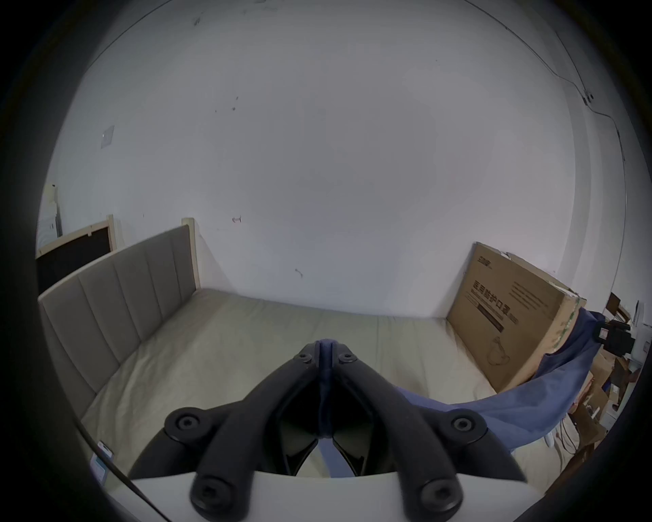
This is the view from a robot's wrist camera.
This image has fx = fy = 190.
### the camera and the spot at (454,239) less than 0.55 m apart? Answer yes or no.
no

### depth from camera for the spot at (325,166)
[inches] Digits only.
30.0

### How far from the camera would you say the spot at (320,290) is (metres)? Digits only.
0.975

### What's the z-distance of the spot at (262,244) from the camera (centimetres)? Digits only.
89.2

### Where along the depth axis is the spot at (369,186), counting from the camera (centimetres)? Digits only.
79.0

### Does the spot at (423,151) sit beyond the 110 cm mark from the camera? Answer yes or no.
no

